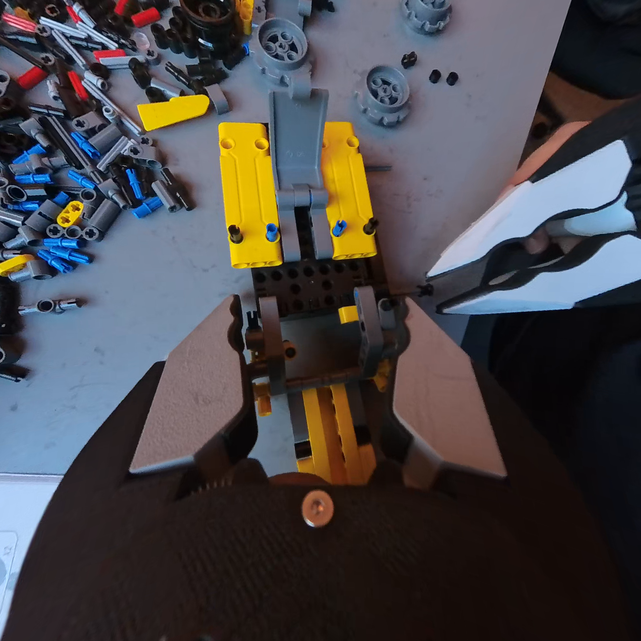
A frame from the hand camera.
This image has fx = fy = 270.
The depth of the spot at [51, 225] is 14 centimetres.
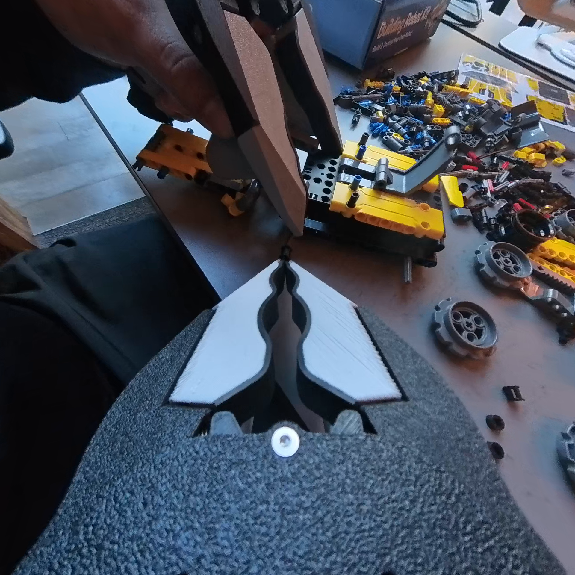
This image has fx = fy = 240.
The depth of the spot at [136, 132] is 21 centimetres.
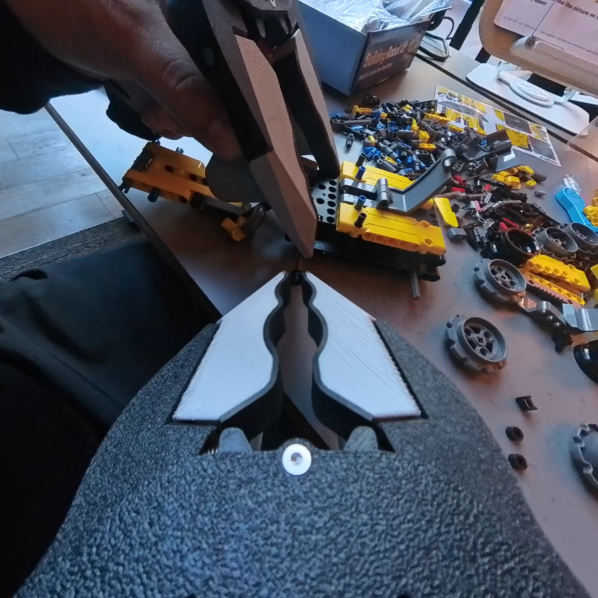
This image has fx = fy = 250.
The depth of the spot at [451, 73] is 46 centimetres.
